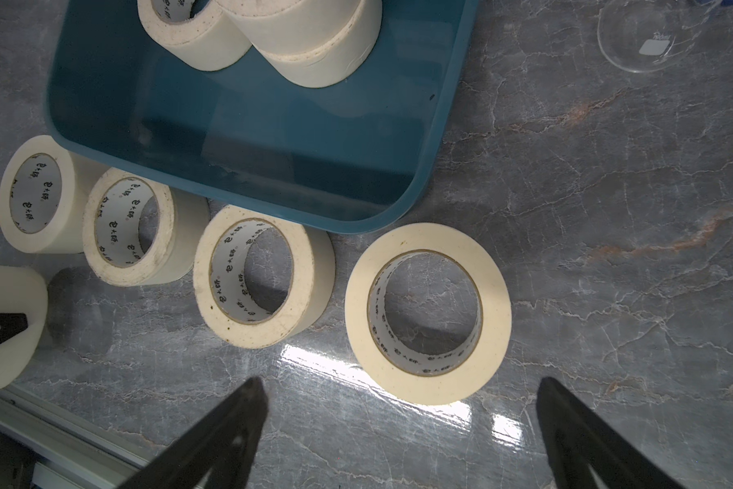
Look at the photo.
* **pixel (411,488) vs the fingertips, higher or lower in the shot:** lower
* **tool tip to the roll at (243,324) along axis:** 10.6 centimeters
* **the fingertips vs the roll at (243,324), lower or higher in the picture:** lower
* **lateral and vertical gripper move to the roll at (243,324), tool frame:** 12.6 centimeters left, 7.1 centimeters down
